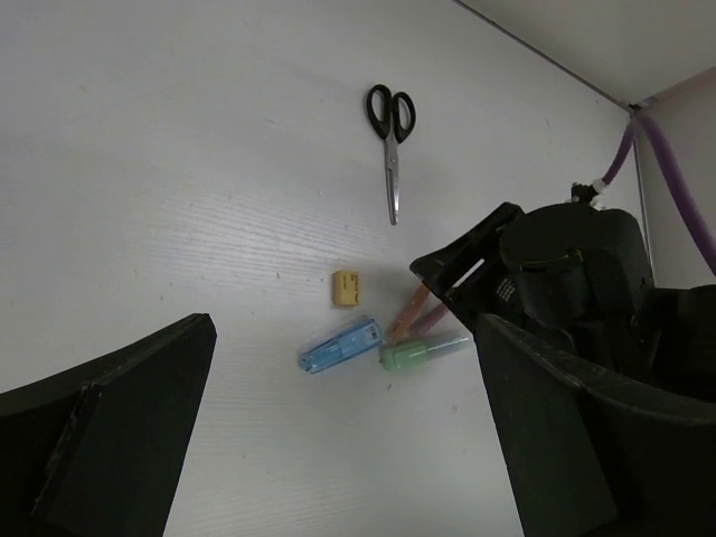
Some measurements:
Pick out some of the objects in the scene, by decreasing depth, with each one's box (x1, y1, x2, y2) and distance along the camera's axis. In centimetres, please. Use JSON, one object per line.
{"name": "black handled scissors", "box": [366, 84, 416, 225], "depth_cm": 48.0}
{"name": "orange plastic tube", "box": [385, 283, 430, 345], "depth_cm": 44.1}
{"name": "green plastic tube", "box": [380, 331, 472, 371], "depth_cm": 43.1}
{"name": "yellow wooden block", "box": [333, 271, 360, 307], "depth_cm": 40.9}

